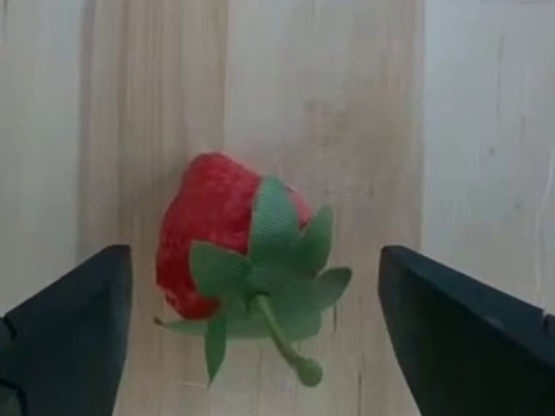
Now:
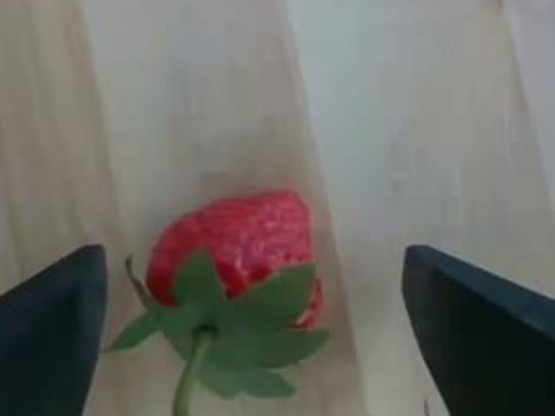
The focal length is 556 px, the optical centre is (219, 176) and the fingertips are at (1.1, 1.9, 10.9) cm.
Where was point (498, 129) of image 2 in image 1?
out of view
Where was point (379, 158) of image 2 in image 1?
[482, 132]
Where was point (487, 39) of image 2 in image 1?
out of view
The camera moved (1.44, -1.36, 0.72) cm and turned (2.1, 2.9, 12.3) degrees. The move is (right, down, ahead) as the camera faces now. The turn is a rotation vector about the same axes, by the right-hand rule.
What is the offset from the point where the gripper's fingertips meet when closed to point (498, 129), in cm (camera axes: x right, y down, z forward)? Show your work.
Same point in image 1: out of view, so can't triangulate
Depth ≈ 11.4 cm
Right of the camera = (x - centre x) * depth / focal length = (498 - 219) * 11.4 / 556 = 5.7 cm
Down from the camera = (y - centre y) * depth / focal length = (129 - 176) * 11.4 / 556 = -1.0 cm
Offset = (right, down, depth) - fingertips = (5.7, -1.0, 11.4) - (1.1, 1.9, 10.9) = (4.6, -2.9, 0.5) cm
Between the fingers? no
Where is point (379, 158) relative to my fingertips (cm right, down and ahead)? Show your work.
Same point in image 1: (482, 132)
Lens distortion: small
Corrected for the turn = (482, 132) rotated by (-2.1, -2.9, -12.3) degrees = (435, 102)
Parallax in x = 435 - 379 = 56 px
Pixels from centre = 435 - 219 = 216 px
Depth = (focal length * move right - pixels from centre * move ahead) / parallax = (556 * 1.44 - 216 * 0.72) / 56 = (800.64 - 155.52) / 56 = 645.12 / 56 = 11.5 cm
Right of the camera = (x - centre x) * depth / focal length = (379 - 219) * 11.5 / 556 = 3.3 cm
Down from the camera = (y - centre y) * depth / focal length = (158 - 176) * 11.5 / 556 = -0.4 cm
Offset = (right, down, depth) - fingertips = (3.3, -0.4, 11.5) - (1.1, 1.9, 10.9) = (2.2, -2.3, 0.6) cm
Between the fingers? no
